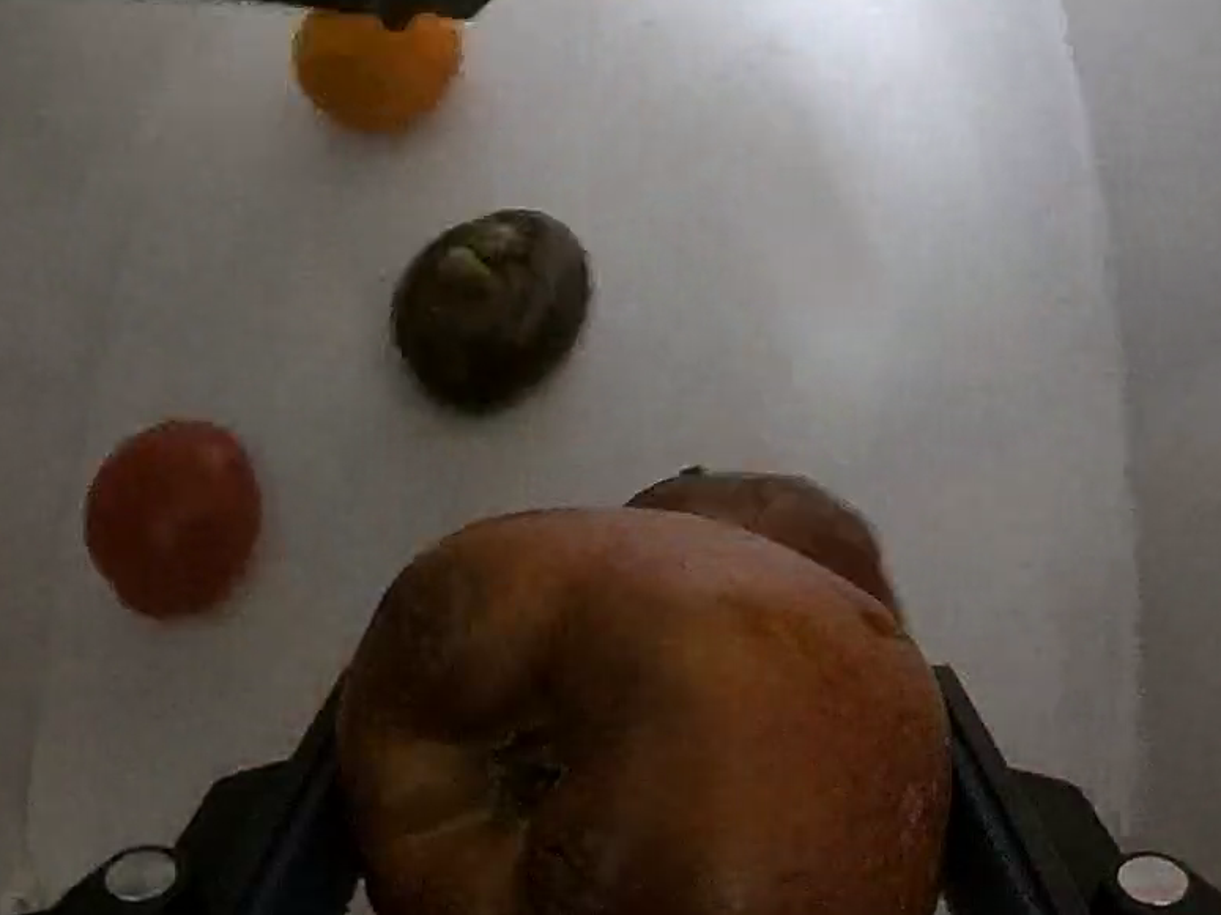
Distance to the camera of the large red-brown apple, compared with the dark fruit seen at (493, 307): closer.
The vertical direction in the picture that takes the dark fruit seen at (493, 307) to the large red-brown apple is down.
